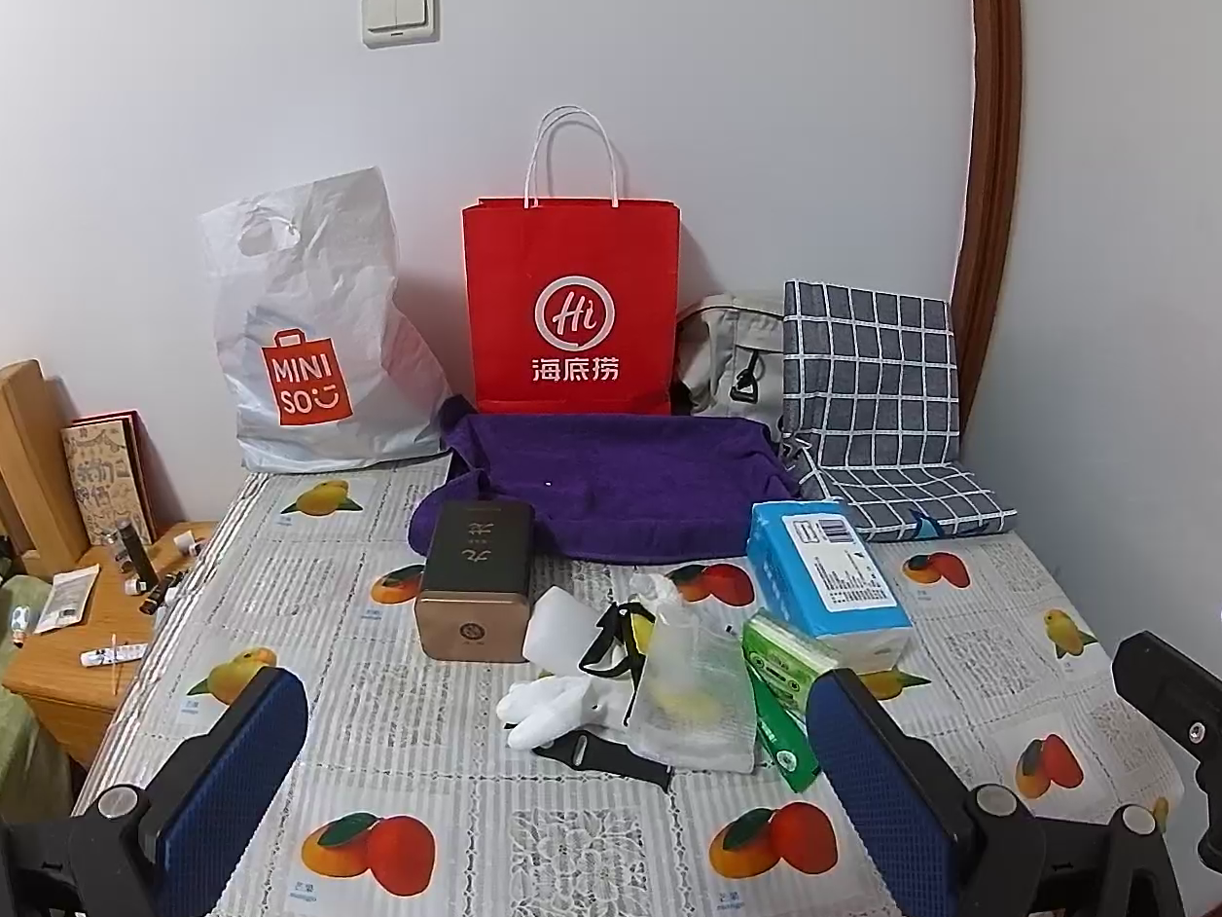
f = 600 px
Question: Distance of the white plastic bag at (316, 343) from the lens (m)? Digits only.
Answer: 0.532

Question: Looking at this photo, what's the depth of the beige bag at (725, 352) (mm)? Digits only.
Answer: 676

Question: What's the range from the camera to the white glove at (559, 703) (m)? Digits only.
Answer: 0.356

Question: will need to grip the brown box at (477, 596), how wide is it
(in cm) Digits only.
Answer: 7.9

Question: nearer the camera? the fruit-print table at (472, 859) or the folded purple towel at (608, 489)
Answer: fruit-print table

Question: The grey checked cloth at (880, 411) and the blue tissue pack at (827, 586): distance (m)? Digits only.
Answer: 0.331

